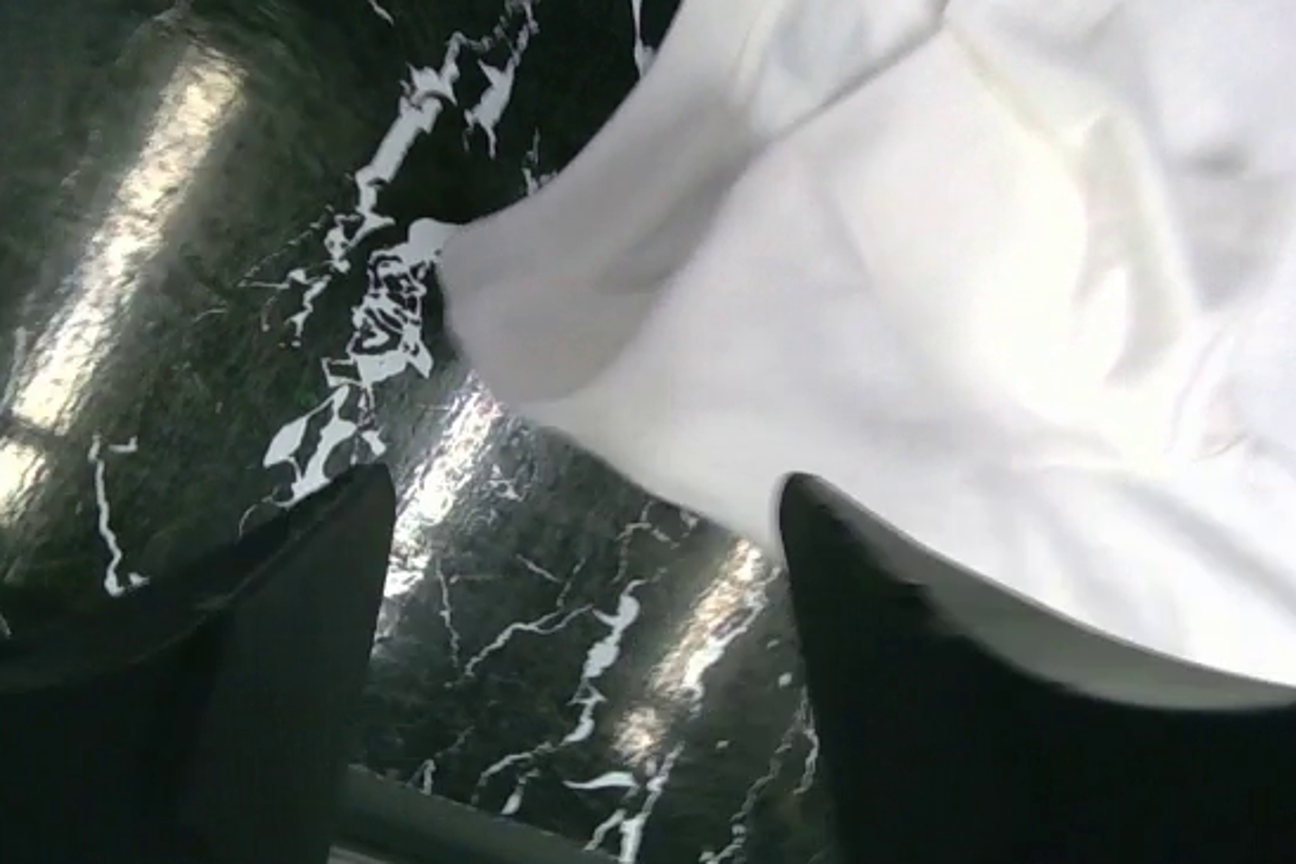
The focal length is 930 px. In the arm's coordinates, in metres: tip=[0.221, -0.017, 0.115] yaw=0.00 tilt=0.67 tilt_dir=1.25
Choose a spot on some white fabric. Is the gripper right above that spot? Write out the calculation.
White fabric: pixel (960, 216)
Spot straight below the gripper: (493, 353)
Gap right in the image ≈ 0.139 m
Gap up in the image ≈ 0.037 m
Image right, in the arm's axes = (cos(yaw), sin(yaw)) = (cos(0.00), sin(0.00)) = (1.000, 0.000)
Image up, in the arm's axes = (-sin(yaw), cos(yaw)) = (0.000, 1.000)
Move = gap right * image right + gap up * image up = 0.139 * (1.000, 0.000) + 0.037 * (0.000, 1.000) = (0.139, 0.037) m
Target = tip + move = (0.221, -0.017) + (0.139, 0.037) = (0.360, 0.020) m
Distance to move = sqrt(0.139^2 + 0.037^2) = 0.144 m
Lined up (within 0.02 m)? 0.144 >= 0.02, so no
